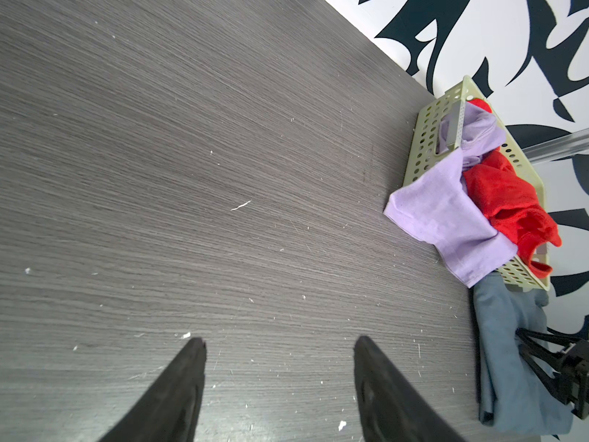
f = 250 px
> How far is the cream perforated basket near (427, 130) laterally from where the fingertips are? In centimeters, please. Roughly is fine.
It comes to 25 centimeters right.
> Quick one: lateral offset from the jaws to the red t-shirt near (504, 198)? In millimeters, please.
288 millimeters right.
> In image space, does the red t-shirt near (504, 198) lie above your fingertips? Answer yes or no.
Yes.
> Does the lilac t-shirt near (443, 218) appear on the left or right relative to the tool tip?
That's right.
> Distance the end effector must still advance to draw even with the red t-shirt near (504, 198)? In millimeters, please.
About 218 millimeters, forward only.
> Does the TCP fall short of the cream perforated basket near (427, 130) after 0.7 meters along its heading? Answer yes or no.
no
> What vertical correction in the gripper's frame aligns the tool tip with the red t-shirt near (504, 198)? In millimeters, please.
Go 37 millimeters down.
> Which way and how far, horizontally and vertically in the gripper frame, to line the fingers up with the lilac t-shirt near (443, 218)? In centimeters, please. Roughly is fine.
Shift 24 centimeters right and 7 centimeters down.
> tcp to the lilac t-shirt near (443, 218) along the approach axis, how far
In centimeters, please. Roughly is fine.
24 centimeters more.
